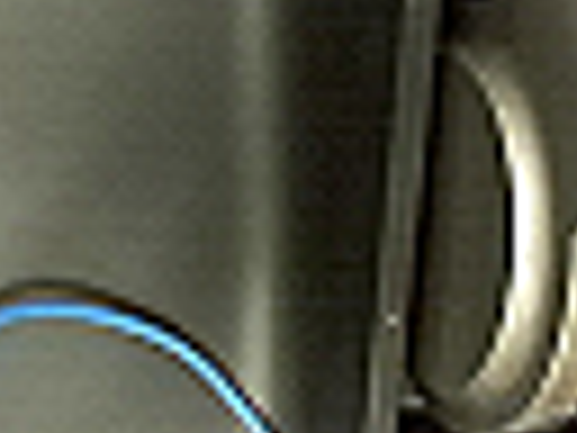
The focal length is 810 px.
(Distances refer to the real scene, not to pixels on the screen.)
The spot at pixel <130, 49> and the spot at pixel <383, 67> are 0.071 m apart.
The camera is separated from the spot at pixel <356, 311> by 0.243 m.
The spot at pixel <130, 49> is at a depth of 0.242 m.
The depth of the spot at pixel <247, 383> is 0.260 m.
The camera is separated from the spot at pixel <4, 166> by 0.236 m.
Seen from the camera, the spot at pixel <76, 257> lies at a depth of 0.243 m.
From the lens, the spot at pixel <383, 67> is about 0.226 m away.
